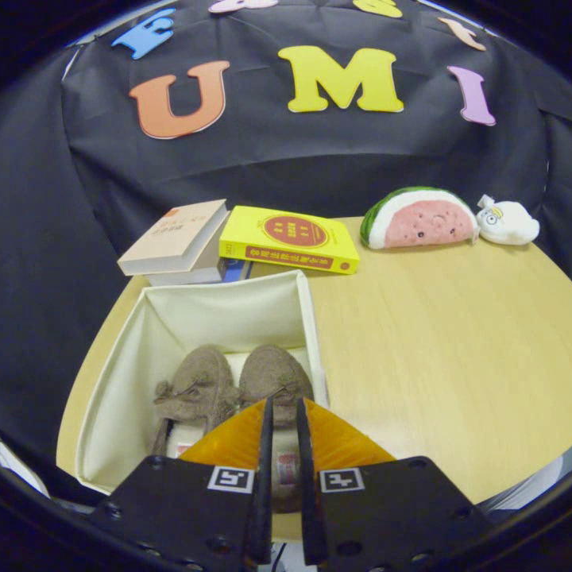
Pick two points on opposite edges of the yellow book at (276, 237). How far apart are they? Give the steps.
Actual size ≈ 26.2 cm
Endpoints: (224, 230), (355, 248)
Size in pixels = √((355 - 224)² + (248 - 230)²) = 132 px
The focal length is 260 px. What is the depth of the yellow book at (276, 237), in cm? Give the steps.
Depth = focal length · actual size / size in pixels = 260 · 26.2 / 132 = 51.6 cm
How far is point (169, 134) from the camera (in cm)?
57.5
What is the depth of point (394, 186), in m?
0.735
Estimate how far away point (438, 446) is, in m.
0.213
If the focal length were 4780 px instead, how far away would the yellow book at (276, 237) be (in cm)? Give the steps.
Depth = focal length · actual size / size in pixels = 4780 · 26.2 / 132 = 948.8 cm
